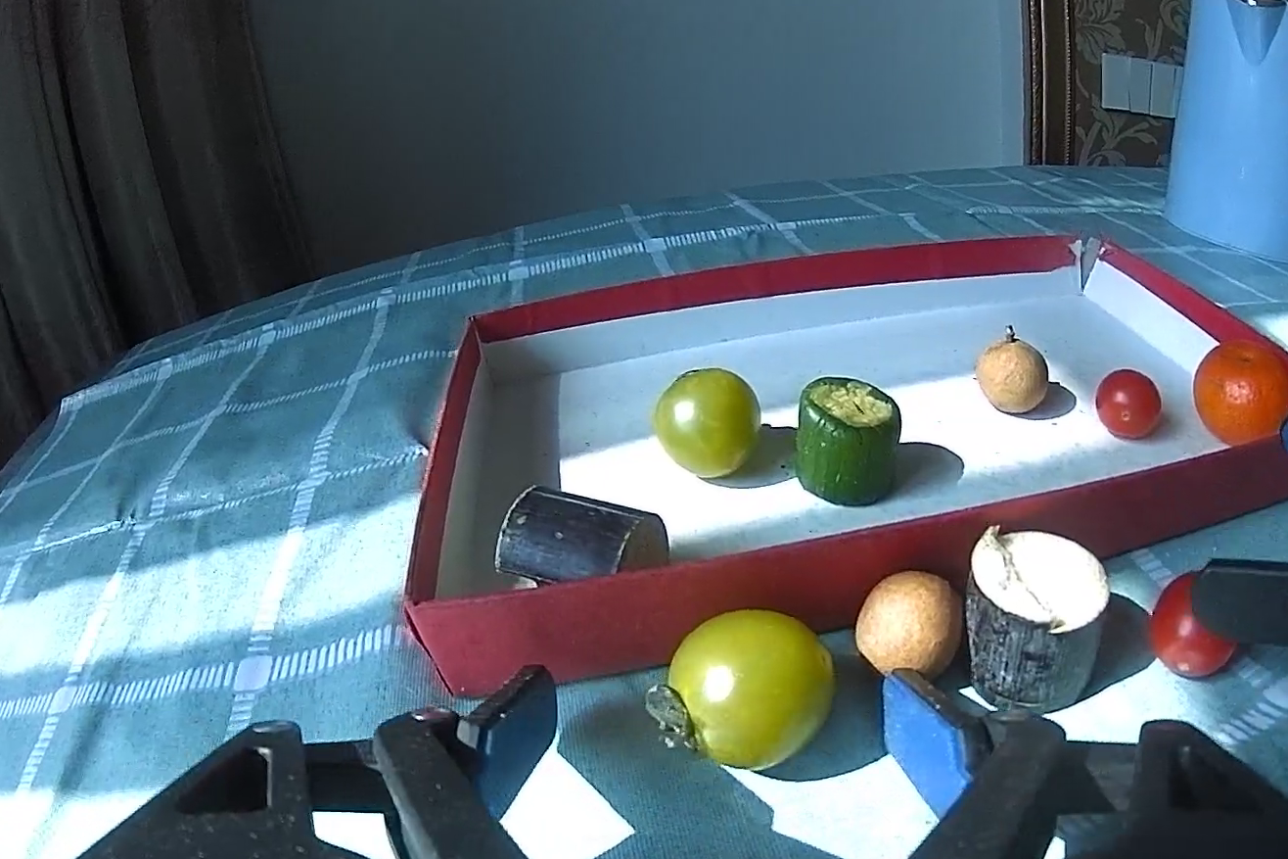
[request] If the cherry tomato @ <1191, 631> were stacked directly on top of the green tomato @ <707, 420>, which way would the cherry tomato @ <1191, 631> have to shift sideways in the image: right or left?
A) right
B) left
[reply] B
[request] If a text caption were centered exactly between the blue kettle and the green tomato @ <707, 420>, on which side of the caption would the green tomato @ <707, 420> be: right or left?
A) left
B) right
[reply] A
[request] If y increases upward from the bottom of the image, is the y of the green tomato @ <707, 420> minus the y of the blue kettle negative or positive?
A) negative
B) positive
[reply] A
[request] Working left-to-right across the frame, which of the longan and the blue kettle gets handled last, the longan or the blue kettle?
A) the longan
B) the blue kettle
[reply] B
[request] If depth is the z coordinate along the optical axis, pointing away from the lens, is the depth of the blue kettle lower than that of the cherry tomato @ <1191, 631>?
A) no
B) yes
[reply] A
